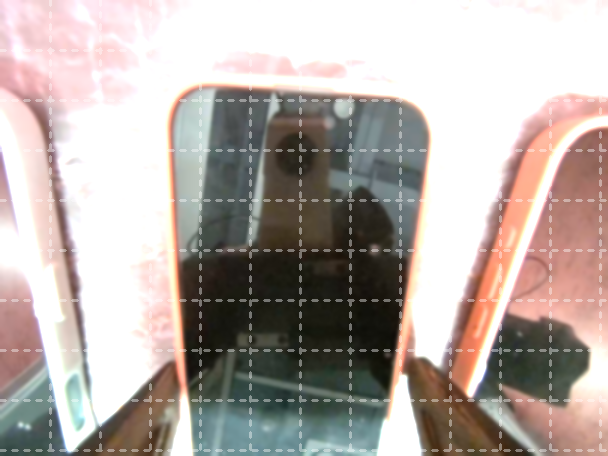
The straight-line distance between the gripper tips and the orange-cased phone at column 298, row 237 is 5.0 centimeters.
